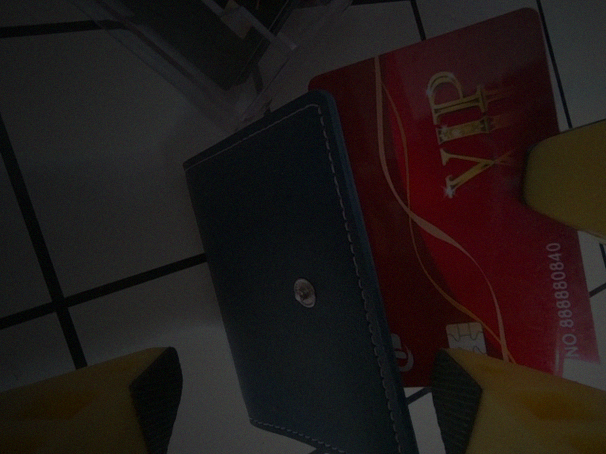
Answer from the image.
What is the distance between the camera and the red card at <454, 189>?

88 millimeters

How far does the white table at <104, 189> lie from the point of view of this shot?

144 millimeters

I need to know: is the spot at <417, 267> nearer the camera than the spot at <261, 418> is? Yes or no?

yes

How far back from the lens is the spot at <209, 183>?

137 millimeters

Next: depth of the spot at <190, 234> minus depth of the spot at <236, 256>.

22 millimeters

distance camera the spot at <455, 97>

86 millimeters

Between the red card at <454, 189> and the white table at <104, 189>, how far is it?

125 millimeters

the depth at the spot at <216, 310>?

156 millimeters

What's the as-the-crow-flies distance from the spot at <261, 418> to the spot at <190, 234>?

78 millimeters

